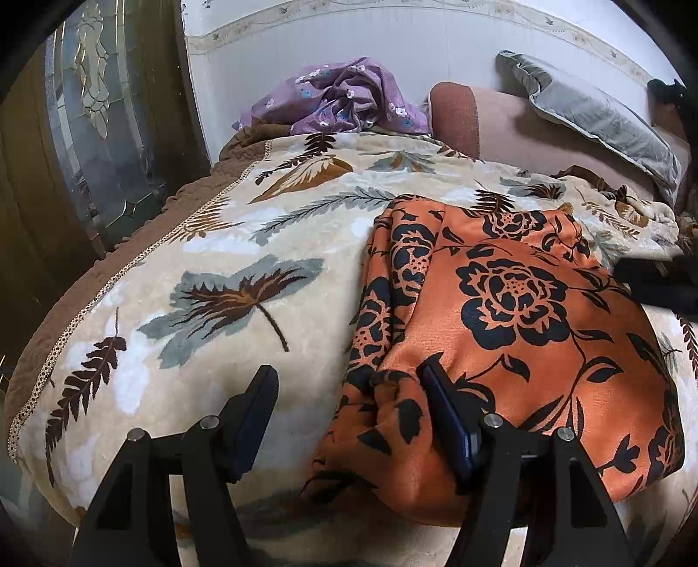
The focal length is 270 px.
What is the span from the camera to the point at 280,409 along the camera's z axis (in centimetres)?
13.7

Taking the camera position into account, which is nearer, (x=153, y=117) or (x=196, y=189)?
(x=196, y=189)

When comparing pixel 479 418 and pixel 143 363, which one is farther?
pixel 143 363

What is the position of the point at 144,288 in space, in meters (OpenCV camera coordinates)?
(-0.222, -0.013, 0.229)

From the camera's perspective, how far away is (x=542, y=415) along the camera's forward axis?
8.3 cm

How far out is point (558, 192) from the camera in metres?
0.377

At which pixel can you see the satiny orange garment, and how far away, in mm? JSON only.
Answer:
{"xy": [515, 305], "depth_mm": 126}

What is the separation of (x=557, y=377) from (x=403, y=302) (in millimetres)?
89

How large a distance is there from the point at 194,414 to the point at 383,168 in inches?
17.44

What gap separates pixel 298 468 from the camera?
11.2 centimetres

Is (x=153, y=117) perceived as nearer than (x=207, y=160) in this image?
Yes

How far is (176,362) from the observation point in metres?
0.157

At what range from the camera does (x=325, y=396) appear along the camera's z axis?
14.3 centimetres

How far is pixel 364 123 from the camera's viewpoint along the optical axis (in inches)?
20.39

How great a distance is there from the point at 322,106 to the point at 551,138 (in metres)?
0.547

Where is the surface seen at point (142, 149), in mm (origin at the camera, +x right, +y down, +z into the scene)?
(-680, -499, 579)

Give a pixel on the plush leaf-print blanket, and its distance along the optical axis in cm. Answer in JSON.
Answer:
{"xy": [183, 244], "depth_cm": 29.7}

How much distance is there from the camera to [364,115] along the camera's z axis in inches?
19.64

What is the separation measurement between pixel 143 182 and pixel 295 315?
0.880 metres
